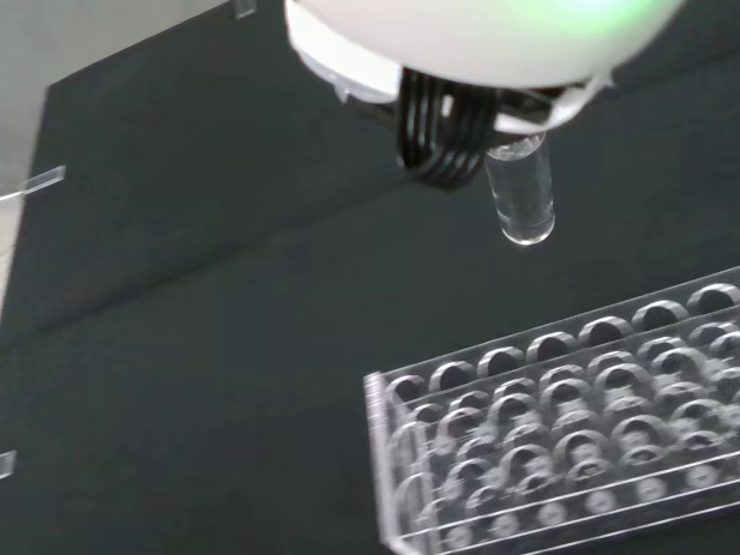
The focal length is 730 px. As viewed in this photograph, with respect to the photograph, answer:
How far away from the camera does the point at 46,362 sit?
0.554m

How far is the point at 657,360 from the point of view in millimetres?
384

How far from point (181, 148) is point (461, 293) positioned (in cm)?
31.2

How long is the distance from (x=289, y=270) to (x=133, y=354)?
0.416 feet

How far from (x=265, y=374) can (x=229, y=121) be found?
0.853 ft

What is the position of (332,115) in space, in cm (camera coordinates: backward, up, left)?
(-58.9, 13.0, 3.0)

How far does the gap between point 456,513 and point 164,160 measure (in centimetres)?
41.0

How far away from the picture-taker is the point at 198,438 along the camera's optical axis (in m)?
0.466

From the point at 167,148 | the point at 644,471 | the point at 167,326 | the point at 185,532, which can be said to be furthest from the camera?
the point at 167,148

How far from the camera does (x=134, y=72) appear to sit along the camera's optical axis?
2.413 ft

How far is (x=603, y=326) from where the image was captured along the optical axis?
404 millimetres

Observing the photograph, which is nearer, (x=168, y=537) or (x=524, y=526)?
(x=524, y=526)

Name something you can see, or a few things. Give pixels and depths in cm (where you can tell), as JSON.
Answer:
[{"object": "rack", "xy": [564, 429], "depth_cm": 38.0}, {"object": "test tube", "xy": [523, 201]}]

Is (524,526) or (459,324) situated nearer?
(524,526)

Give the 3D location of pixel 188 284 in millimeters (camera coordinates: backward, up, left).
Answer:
(-544, -5, 134)

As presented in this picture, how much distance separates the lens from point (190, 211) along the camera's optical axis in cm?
58.9

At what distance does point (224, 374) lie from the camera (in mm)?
486

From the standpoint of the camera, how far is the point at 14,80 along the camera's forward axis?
1.158 metres
